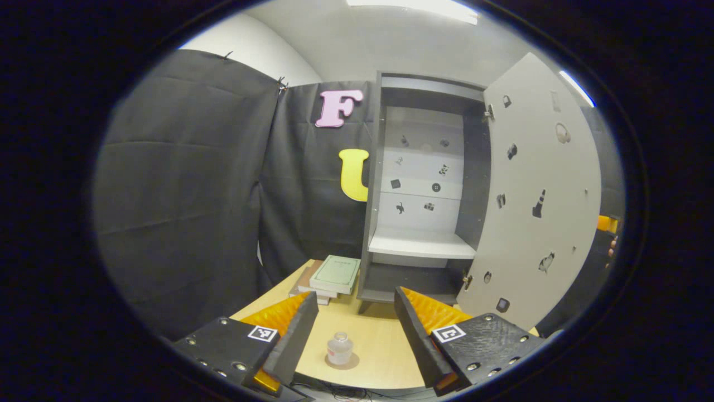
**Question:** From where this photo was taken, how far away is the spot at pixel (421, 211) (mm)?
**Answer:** The camera is 768 millimeters from the spot at pixel (421, 211).

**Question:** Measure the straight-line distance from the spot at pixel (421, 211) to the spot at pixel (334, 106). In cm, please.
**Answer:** That's roughly 94 centimeters.

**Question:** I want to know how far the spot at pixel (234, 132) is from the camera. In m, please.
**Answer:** I'd estimate 0.82 meters.

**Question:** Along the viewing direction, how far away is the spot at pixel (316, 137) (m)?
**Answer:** It's 1.04 meters away.

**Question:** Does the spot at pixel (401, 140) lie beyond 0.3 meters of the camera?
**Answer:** Yes.

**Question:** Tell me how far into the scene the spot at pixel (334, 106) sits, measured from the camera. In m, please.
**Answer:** About 1.03 meters from the camera.

